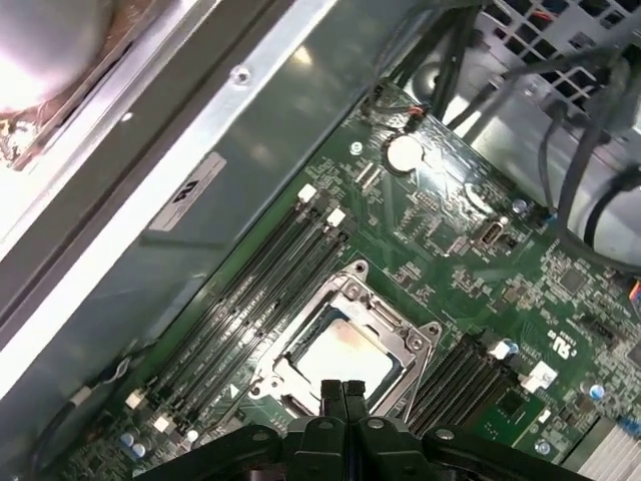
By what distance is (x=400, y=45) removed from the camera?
22.5cm

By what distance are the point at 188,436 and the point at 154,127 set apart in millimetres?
196

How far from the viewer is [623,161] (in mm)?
239

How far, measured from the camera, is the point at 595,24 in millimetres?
186

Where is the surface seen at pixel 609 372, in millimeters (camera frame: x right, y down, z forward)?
(170, 74, 229)

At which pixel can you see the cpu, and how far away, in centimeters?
[342, 355], 22.3 centimeters

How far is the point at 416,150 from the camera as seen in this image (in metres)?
0.23

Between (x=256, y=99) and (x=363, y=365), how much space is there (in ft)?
0.57

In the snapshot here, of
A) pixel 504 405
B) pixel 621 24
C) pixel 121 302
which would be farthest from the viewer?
pixel 504 405

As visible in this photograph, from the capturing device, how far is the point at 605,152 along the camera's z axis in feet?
0.80

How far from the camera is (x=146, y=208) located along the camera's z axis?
0.08m

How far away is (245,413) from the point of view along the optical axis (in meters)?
0.23

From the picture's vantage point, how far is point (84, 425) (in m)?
0.22

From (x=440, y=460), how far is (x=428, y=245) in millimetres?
142

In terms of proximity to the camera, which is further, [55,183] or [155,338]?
[55,183]

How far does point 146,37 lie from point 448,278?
246 mm

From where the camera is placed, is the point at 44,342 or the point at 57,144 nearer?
the point at 44,342

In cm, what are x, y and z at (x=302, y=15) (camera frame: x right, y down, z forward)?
(-0.3, -4.9, 8.4)
